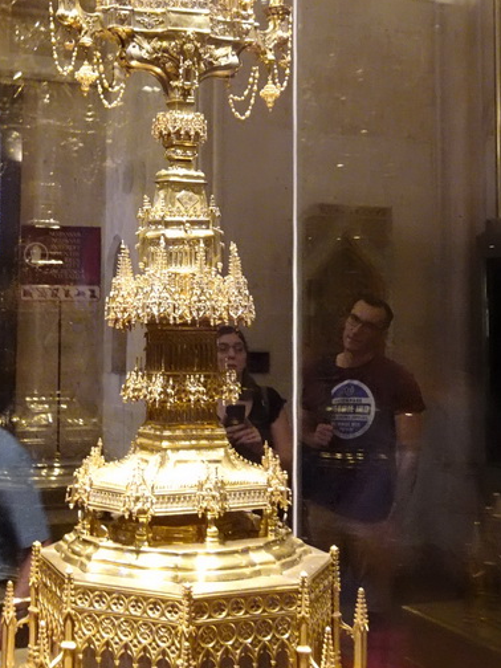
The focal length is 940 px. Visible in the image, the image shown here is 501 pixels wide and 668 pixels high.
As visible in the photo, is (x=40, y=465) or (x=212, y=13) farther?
(x=40, y=465)

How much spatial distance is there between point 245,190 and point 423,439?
1.27 metres

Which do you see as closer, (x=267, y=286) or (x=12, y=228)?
(x=12, y=228)

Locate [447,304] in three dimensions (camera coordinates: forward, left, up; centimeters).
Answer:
(375, -76, 12)

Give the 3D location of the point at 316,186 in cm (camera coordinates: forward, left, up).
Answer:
(413, -28, 65)

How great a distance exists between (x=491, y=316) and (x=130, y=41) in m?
1.70

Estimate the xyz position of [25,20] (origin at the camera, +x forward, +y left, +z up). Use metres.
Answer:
(3.46, 0.86, 1.20)

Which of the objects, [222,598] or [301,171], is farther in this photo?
[301,171]

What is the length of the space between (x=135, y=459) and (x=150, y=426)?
11 cm

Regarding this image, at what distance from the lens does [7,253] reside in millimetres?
3436

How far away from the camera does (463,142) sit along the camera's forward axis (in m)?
3.69

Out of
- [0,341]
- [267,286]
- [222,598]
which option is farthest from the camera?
[267,286]

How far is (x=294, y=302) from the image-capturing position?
13.8ft

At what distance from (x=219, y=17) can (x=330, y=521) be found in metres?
2.19

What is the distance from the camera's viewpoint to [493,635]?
3.61m

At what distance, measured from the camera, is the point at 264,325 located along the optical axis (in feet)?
13.5

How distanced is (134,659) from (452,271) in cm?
194

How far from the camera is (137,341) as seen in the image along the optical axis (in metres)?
3.80

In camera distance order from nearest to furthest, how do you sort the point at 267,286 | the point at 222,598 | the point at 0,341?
the point at 222,598, the point at 0,341, the point at 267,286

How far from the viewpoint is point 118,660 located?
8.46 ft

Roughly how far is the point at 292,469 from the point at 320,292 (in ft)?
2.53

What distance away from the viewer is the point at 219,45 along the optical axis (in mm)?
2827

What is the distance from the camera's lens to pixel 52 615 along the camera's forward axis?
271 centimetres
